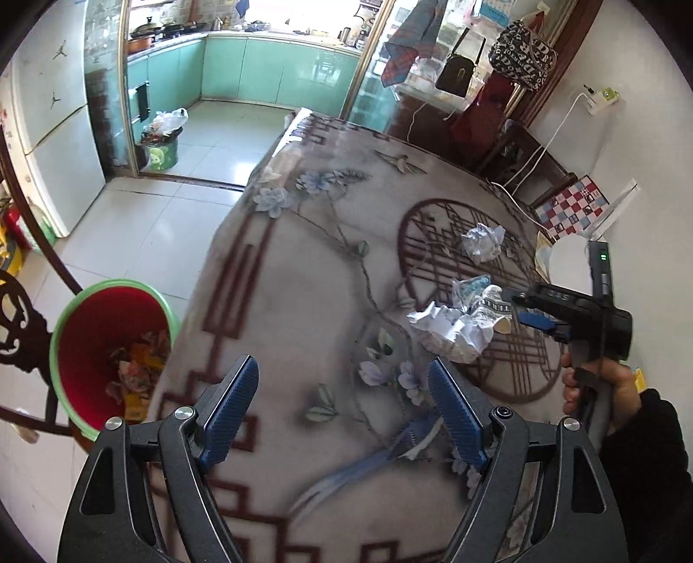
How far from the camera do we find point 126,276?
3.073 feet

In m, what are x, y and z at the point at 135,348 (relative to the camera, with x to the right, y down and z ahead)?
(-0.414, 0.128, 0.403)

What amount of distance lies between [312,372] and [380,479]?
136mm

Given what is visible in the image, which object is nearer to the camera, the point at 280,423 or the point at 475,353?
the point at 280,423

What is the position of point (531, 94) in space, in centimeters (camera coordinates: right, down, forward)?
(84.3, -85.0, 72.0)

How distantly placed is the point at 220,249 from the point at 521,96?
1.342 m

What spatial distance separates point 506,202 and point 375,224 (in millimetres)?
524

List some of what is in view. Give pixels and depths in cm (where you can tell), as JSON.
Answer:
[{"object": "green kitchen bin", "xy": [163, 149], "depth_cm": 121.0}, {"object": "checkered box", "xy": [572, 208]}, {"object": "crumpled white paper", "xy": [451, 331], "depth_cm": 28.3}, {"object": "patterned table", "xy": [303, 303], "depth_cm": 29.8}, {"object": "dark wooden chair", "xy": [17, 312]}]

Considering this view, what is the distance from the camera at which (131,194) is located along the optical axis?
1.170 m

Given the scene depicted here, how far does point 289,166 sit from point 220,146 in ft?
5.313

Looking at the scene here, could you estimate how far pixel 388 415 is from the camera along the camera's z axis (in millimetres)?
255

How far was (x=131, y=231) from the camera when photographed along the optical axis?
1057mm

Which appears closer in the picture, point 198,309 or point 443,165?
point 198,309

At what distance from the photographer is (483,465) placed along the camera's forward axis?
5.7 cm

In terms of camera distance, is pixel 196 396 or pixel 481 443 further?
pixel 196 396

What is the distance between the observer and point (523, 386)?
0.323 m

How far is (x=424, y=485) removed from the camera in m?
0.218

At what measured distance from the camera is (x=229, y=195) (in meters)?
1.359
